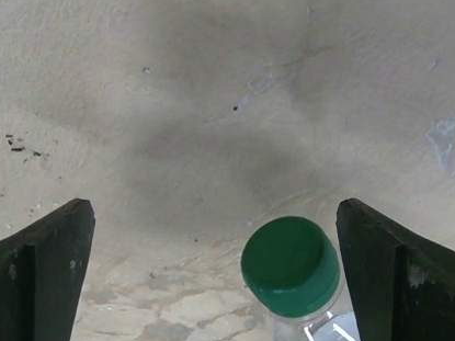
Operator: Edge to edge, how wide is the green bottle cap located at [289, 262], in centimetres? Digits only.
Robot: 3.1
